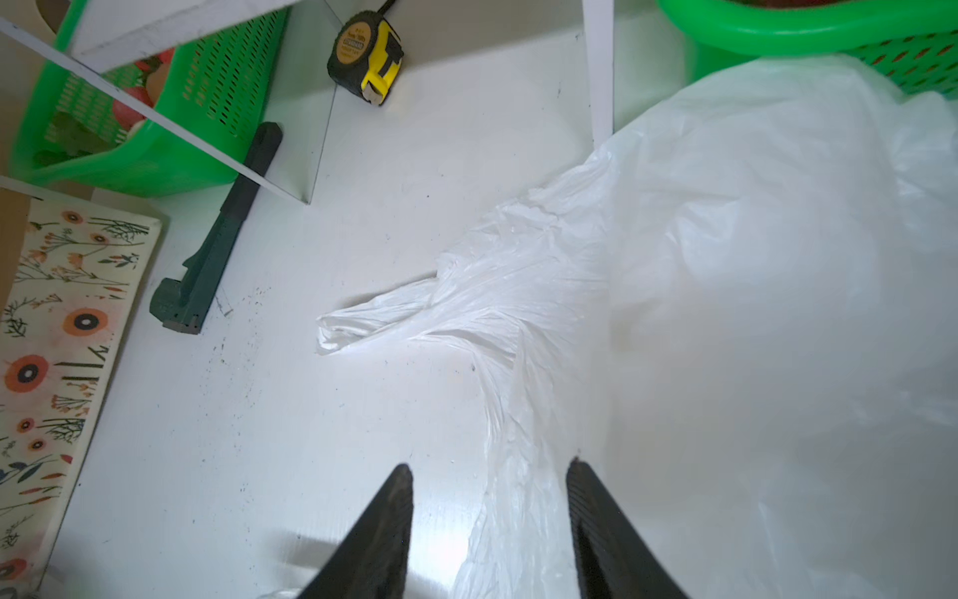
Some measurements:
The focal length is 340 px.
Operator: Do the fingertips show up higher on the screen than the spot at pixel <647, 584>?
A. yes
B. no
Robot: A. yes
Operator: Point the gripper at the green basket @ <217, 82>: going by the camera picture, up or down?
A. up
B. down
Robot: A. up
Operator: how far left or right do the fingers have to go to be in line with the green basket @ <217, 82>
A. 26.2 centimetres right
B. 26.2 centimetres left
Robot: B. 26.2 centimetres left
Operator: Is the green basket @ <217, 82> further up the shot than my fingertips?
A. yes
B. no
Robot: A. yes
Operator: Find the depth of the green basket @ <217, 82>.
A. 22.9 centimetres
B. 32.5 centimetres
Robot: B. 32.5 centimetres
